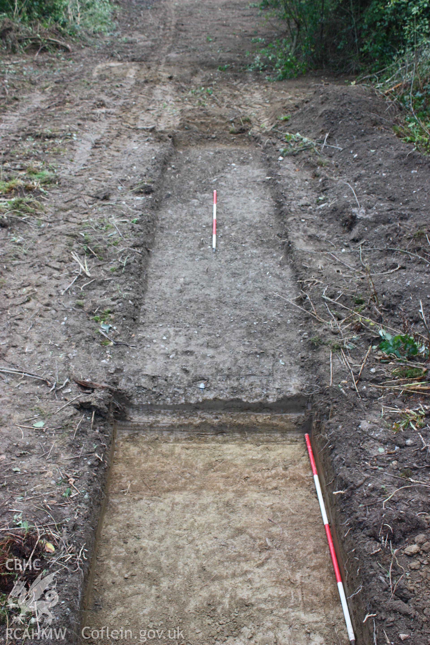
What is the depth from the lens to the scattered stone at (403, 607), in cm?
210.0
